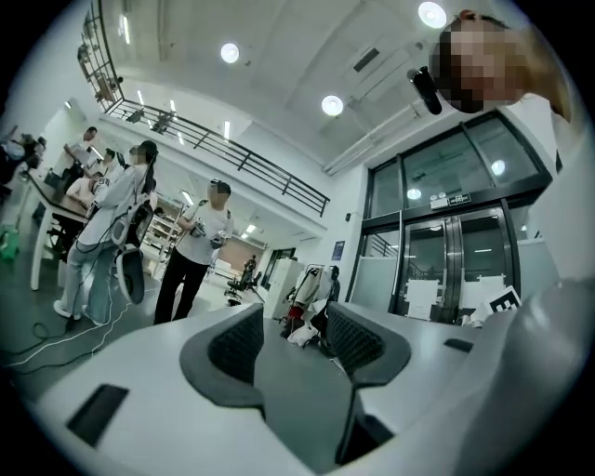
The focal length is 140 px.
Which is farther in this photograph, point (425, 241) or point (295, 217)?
point (295, 217)

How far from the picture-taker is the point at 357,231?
122.10 inches

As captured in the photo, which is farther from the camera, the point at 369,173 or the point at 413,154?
the point at 369,173

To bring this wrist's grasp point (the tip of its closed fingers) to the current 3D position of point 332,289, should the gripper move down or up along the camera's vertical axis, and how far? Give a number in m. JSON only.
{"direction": "down", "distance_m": 0.973}

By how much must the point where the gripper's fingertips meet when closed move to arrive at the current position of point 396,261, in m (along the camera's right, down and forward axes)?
(1.754, 0.403, 2.031)

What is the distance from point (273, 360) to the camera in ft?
4.858

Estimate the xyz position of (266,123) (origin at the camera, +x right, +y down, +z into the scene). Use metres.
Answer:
(-0.963, -3.665, 3.795)

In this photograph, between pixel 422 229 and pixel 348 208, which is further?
pixel 348 208

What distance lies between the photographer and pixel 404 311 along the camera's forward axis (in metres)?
1.674

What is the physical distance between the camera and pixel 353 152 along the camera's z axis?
3710mm

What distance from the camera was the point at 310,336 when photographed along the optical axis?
7.459ft

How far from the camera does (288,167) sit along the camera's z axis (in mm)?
4052

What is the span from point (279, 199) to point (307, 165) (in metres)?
1.926

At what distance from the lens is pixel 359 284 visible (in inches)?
105.90

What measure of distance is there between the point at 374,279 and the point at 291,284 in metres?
2.231

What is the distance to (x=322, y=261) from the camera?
351.2cm

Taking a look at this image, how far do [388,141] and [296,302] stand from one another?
4630mm

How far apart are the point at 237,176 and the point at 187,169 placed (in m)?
1.220

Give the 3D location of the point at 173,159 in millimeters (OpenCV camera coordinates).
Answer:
(-2865, -1789, 2415)

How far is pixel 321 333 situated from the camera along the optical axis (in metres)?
2.203

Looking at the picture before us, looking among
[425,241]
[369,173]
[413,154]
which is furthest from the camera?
[369,173]

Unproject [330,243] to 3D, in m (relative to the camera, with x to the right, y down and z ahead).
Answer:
(0.887, 0.189, 3.552)

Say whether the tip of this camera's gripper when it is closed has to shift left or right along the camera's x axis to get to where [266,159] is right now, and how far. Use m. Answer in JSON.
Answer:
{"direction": "left", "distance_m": 0.843}

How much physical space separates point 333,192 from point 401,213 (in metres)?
2.517

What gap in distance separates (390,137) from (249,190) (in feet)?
12.780

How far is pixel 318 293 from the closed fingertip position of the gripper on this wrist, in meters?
2.642

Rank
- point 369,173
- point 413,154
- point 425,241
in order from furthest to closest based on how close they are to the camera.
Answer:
point 369,173
point 413,154
point 425,241
